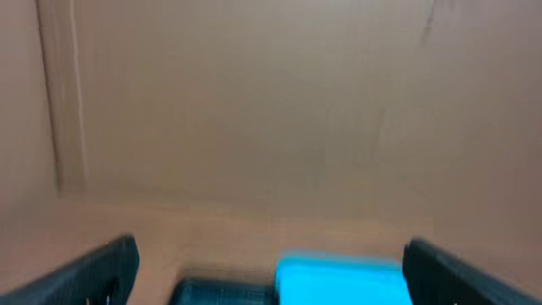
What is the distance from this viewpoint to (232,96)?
0.70 m

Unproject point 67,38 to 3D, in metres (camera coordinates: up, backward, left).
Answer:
(0.279, -0.662, 0.499)

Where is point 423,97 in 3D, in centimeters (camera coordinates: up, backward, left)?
(14.4, -70.0, -38.8)

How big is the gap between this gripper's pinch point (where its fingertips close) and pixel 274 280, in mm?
507

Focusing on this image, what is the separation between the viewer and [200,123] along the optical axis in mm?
728

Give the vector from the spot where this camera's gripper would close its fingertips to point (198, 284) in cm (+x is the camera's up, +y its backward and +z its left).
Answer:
(-21.4, -42.1, 13.8)

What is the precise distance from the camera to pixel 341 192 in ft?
2.61

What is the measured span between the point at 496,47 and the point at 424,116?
0.22 metres

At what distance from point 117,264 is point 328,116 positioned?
26.66 inches

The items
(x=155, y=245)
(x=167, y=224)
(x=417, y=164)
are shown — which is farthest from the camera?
(x=417, y=164)

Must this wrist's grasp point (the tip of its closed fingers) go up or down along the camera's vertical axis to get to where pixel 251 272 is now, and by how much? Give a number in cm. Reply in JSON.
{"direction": "down", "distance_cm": 21.6}

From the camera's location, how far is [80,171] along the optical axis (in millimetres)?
781

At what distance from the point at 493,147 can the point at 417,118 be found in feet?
0.78

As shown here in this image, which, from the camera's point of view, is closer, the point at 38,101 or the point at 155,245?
the point at 155,245

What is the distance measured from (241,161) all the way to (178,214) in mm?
222

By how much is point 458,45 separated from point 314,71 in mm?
351

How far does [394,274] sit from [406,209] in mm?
258

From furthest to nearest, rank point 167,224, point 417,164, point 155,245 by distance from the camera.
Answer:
point 417,164 → point 167,224 → point 155,245

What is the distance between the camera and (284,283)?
553 millimetres

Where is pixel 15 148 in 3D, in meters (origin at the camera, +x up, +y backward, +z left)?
(0.011, -0.656, 0.618)

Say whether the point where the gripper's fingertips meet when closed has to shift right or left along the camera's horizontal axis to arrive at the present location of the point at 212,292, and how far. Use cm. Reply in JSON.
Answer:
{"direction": "left", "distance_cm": 11.0}

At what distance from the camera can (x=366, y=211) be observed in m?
0.81

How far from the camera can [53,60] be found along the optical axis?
0.68 m

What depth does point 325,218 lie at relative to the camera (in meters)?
0.81

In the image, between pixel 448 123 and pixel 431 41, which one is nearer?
pixel 431 41

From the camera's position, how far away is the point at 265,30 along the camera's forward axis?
64.8 cm

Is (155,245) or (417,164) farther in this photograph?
(417,164)
